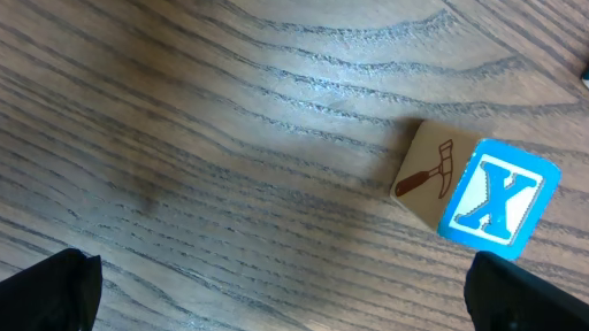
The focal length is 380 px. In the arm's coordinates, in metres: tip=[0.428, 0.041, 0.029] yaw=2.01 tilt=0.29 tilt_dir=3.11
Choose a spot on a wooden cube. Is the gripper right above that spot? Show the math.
Wooden cube: pixel (473, 184)
Where the gripper would land: (252, 216)
Offset right in the image ~ 0.060 m
Offset up in the image ~ 0.019 m
Image right, in the arm's axes = (cos(yaw), sin(yaw)) = (cos(2.01), sin(2.01)) = (-0.425, 0.905)
Image up, in the arm's axes = (-sin(yaw), cos(yaw)) = (-0.905, -0.425)
Move = offset right * image right + offset up * image up = 0.060 * (-0.425, 0.905) + 0.019 * (-0.905, -0.425) = (-0.043, 0.046) m
New position = tip + move = (0.428, 0.041) + (-0.043, 0.046) = (0.385, 0.087) m
Distance to move = sqrt((-0.043)**2 + 0.046**2) = 0.063 m
Lined up (within 0.02 m)? 0.063 >= 0.02, so no
